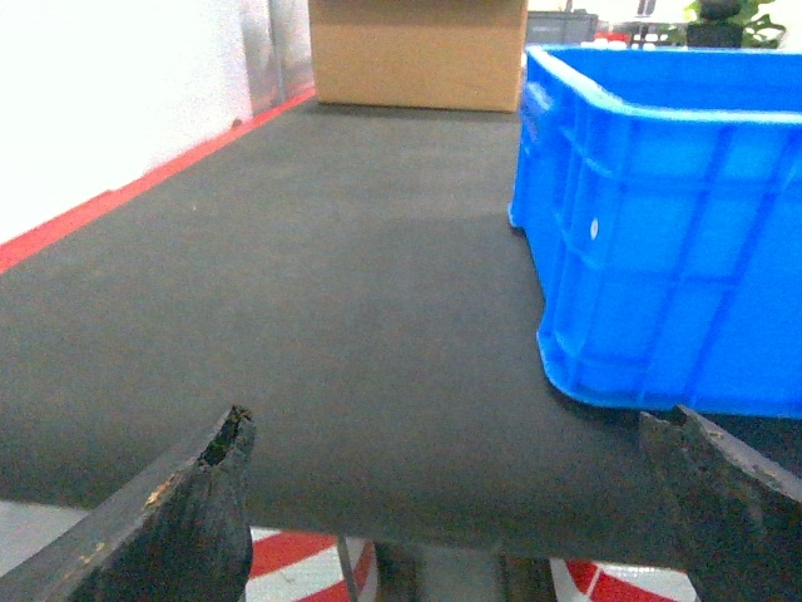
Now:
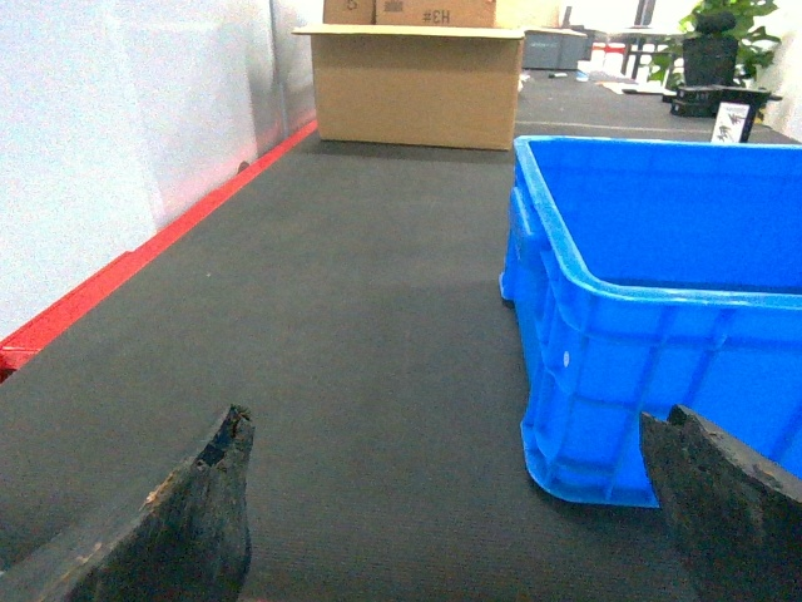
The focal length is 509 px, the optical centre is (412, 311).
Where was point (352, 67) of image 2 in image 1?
[351, 21]
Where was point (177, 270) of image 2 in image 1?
[160, 205]
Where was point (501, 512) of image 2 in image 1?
[517, 420]
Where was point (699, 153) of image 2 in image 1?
[729, 61]
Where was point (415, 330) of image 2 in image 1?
[416, 255]
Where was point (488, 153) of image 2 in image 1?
[492, 114]
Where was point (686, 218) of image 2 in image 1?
hidden
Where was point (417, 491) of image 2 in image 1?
[420, 399]
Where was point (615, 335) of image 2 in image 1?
[660, 177]
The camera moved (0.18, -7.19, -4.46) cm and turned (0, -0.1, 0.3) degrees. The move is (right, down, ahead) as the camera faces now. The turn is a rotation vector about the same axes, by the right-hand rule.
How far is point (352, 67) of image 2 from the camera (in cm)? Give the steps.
Same point in image 1: (351, 21)
Lens distortion: small
With the camera's turn undone = (351, 21) rotated by (0, 0.1, -0.3) degrees = (350, 21)
Disparity in y = 21 - 67 = -46 px
Pixels from centre = 21 - 311 = -290 px
Depth = (focal length × move down - pixels from centre × move ahead) / disparity = (509 × (-7.19) - (-290) × (-4.46)) / (-46) = (-3659.71 - 1293.4) / (-46) = -4953.11 / (-46) = 107.7 cm
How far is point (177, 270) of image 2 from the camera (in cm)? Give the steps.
Same point in image 1: (160, 205)
Lens distortion: small
With the camera's turn undone = (160, 205) rotated by (0, 0.1, -0.3) degrees = (161, 206)
Disparity in y = 206 - 270 = -64 px
Pixels from centre = 206 - 311 = -105 px
Depth = (focal length × move down - pixels from centre × move ahead) / disparity = (509 × (-7.19) - (-105) × (-4.46)) / (-64) = (-3659.71 - 468.3) / (-64) = -4128.01 / (-64) = 64.5 cm
